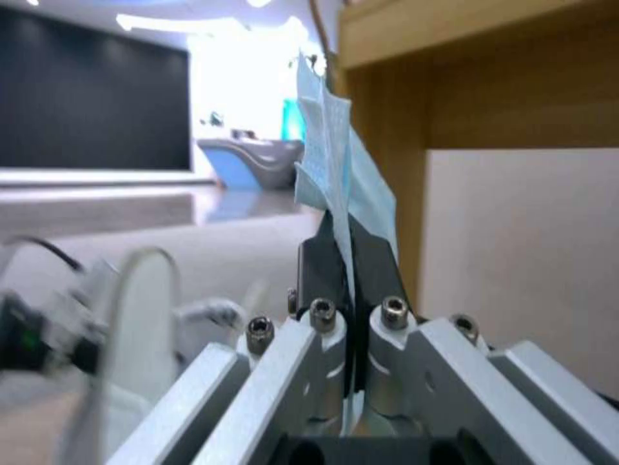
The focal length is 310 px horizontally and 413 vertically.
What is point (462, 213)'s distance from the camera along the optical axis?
42.50 inches

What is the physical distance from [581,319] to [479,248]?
0.972 feet

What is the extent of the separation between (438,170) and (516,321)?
45.1 centimetres

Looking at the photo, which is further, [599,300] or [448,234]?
[448,234]

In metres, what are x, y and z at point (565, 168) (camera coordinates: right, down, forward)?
(0.698, -0.131, 0.850)

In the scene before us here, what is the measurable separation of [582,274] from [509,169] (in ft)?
0.941

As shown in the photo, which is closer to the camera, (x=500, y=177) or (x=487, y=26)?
(x=487, y=26)

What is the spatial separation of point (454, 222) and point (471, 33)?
0.695 meters

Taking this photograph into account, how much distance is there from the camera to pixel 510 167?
0.956 meters

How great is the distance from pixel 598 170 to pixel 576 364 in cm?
39.4

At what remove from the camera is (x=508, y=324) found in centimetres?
97.9

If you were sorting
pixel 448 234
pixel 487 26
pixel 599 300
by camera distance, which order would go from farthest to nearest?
pixel 448 234 > pixel 599 300 > pixel 487 26

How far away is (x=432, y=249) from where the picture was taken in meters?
1.176

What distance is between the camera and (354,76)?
28.45 inches

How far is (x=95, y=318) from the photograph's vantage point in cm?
36.1

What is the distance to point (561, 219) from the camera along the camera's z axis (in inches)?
33.90

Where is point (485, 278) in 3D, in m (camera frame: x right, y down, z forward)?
(0.579, 0.113, 1.028)

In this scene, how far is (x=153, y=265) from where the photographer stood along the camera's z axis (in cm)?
33.5

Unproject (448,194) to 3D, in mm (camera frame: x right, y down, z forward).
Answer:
(494, -102, 1118)

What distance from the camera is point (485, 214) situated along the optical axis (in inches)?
40.23

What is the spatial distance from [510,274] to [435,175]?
0.352 meters

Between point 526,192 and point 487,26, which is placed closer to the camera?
point 487,26

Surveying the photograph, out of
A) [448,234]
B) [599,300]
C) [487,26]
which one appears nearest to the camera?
[487,26]
